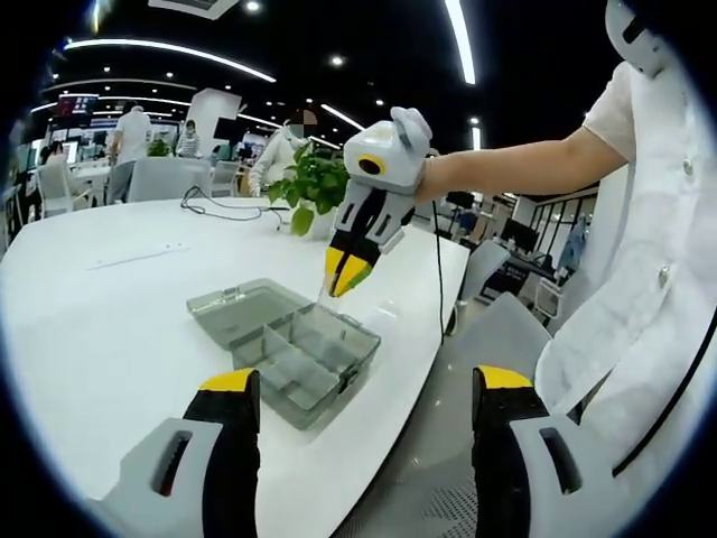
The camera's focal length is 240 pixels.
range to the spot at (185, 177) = 0.898 m
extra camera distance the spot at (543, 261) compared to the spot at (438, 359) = 2.149 m
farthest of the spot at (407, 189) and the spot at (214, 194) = the spot at (214, 194)
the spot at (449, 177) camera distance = 0.262 m
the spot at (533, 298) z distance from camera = 2.184 m
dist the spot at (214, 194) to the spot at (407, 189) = 3.002 m
